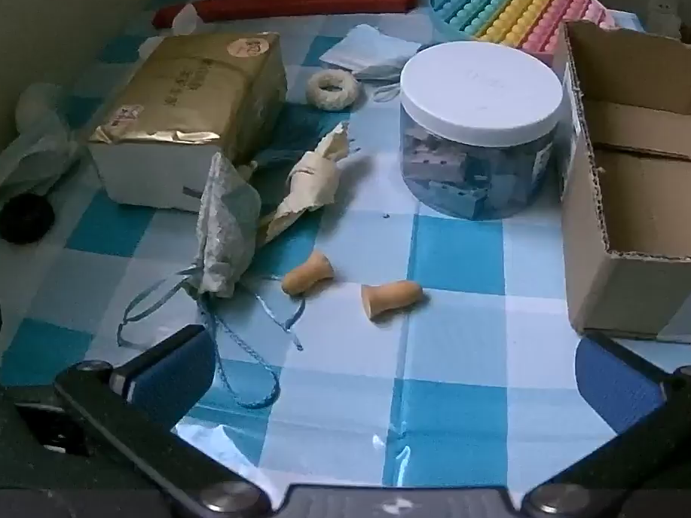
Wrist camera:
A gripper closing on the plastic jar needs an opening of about 8.6 cm.
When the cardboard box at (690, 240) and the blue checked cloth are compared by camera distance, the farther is the cardboard box.
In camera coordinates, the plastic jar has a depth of 30.2 cm.
